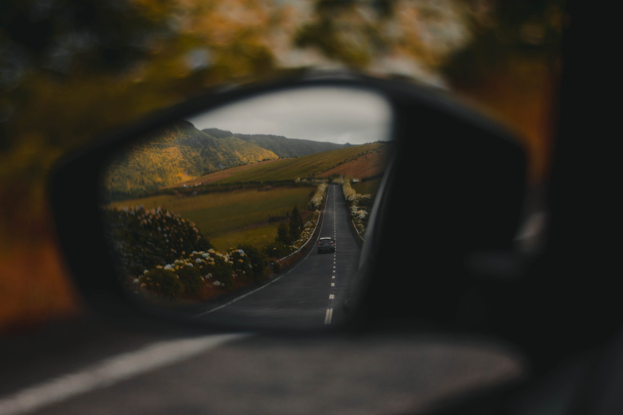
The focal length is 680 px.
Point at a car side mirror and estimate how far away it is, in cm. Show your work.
Pixel: (277, 203)
Edges: (57, 225), (524, 180)
Size in the image = √((524 − 57)² + (225 − 180)²) = 469 px
Actual size ≈ 23.0 cm
Distance = focal length × actual size ÷ size in the image = 680 × 23.0 ÷ 469 = 33.3 cm
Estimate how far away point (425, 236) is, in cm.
30.5
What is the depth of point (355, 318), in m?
0.314
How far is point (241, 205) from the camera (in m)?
0.336
